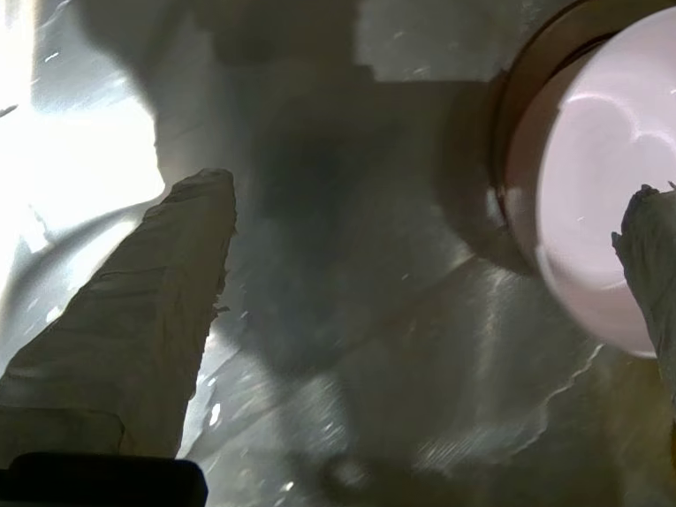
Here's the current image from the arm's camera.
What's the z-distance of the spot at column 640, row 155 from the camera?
It's 233 mm away.
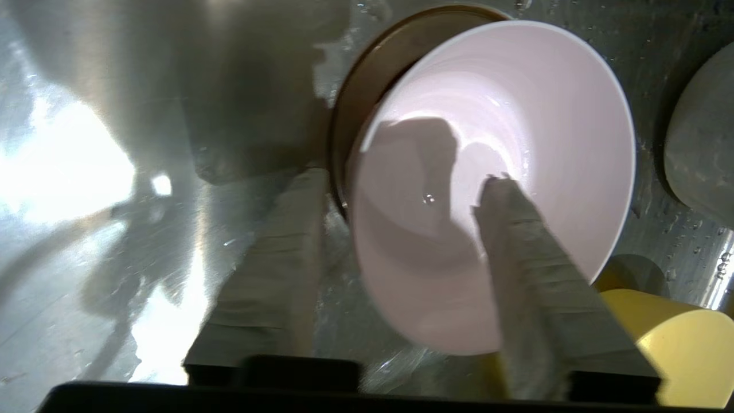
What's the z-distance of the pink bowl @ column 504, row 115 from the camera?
It's 181 mm away.
